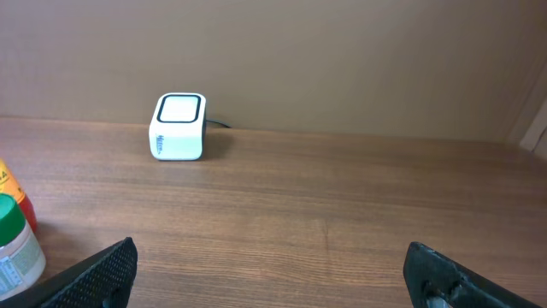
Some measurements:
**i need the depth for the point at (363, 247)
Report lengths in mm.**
The point at (363, 247) sits about 332 mm away.

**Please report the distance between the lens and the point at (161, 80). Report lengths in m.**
I'd estimate 0.592 m.

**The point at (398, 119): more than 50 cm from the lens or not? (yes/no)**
Yes.

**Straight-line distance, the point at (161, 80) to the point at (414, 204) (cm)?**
Best guess: 53.5 cm.

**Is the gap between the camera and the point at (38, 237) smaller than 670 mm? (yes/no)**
Yes.

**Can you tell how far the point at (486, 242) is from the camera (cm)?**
The depth is 34.9 cm.

